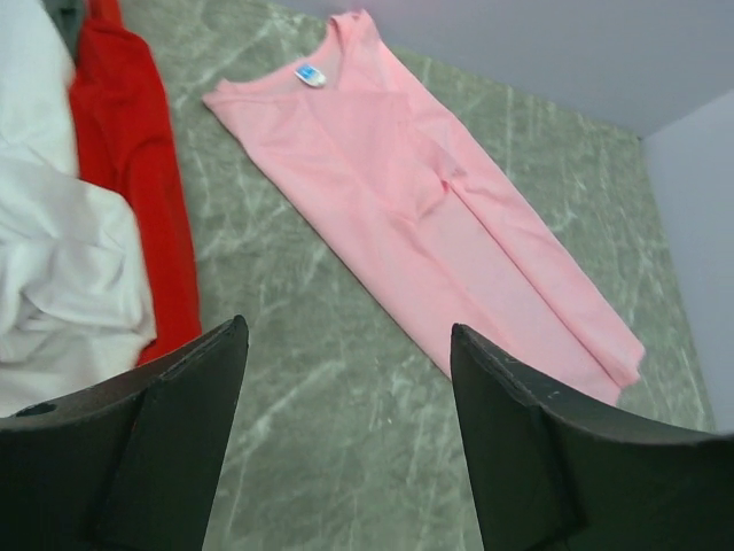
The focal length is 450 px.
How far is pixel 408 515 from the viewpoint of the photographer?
0.403 m

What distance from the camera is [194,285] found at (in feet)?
1.084

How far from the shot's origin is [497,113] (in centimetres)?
62.8

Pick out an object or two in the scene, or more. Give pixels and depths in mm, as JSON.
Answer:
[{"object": "pink t-shirt", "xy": [423, 219], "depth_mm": 505}, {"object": "crumpled white t-shirt", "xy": [56, 263], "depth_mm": 256}]

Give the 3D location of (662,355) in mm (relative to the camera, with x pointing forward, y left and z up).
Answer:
(666, -445, -115)

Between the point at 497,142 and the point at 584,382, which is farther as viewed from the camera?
the point at 497,142

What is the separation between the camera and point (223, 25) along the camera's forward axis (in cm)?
44.9

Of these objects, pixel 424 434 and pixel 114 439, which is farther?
pixel 424 434

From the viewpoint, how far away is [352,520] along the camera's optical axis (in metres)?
0.378

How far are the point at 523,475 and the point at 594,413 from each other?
1.7 centimetres

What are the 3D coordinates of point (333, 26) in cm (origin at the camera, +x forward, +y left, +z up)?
(52.0, 3.8, 29.3)

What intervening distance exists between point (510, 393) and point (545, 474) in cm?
2.0

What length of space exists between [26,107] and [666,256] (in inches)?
34.04

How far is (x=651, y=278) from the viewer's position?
27.98 inches

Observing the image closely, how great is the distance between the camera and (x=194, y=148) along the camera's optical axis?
39.9 centimetres

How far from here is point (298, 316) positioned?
40.5 cm

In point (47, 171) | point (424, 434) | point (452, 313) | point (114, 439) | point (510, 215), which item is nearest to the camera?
point (114, 439)

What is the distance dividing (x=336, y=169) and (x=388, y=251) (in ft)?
0.332
